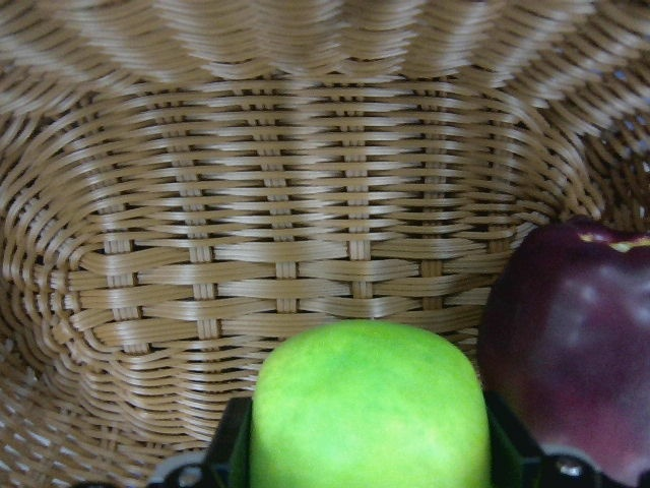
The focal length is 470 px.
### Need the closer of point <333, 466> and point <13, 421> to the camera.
point <333, 466>

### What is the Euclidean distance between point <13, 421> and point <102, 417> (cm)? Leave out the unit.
3

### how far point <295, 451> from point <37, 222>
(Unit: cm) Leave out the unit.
14

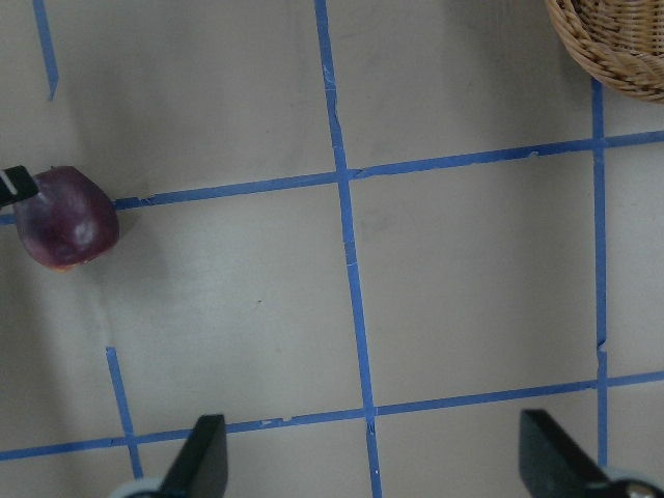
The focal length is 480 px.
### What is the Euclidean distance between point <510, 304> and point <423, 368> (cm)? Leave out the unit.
10

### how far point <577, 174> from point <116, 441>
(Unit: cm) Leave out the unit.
52

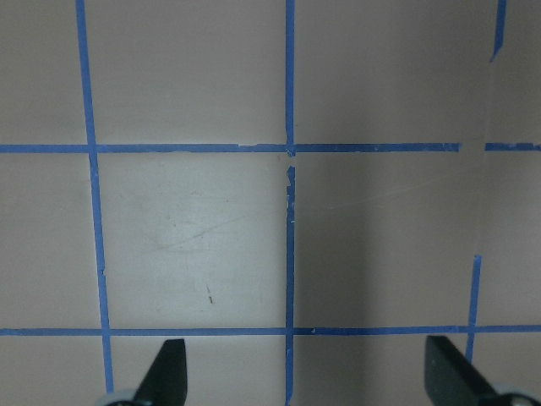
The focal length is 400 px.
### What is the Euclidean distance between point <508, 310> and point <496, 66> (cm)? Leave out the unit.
31

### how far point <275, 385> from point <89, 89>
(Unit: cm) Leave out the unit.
44

